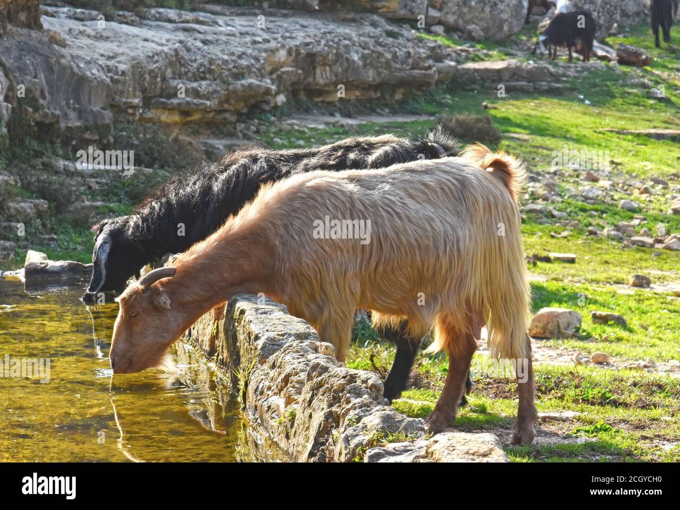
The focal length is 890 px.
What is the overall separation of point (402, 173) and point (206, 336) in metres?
2.13

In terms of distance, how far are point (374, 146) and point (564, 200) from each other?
871 centimetres

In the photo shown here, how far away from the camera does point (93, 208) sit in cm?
1282

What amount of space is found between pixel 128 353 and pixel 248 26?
15.0 meters

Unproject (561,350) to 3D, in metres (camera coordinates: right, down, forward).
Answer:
(2.16, 0.94, 8.68)

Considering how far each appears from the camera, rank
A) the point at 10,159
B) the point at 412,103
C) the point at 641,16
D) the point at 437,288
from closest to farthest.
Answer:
1. the point at 437,288
2. the point at 10,159
3. the point at 412,103
4. the point at 641,16

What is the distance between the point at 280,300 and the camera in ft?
19.4

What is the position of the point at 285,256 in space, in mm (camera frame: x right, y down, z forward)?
(-356, 9, 5755)

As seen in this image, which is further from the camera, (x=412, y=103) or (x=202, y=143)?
(x=412, y=103)

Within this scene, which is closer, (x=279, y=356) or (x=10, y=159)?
(x=279, y=356)

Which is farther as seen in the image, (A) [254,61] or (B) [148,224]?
(A) [254,61]

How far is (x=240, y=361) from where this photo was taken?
5.96m

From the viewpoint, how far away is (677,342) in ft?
30.5

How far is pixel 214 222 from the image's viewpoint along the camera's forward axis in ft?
25.3

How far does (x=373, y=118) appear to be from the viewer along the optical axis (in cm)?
2080

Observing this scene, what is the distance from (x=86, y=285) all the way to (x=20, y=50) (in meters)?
5.51

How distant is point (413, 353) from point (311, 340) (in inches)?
78.8

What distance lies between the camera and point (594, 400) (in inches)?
277

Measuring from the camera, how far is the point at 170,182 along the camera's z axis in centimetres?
821

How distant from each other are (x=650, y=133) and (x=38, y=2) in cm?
1507

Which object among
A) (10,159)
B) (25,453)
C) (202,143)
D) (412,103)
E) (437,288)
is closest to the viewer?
(25,453)

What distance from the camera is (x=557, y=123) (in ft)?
72.8
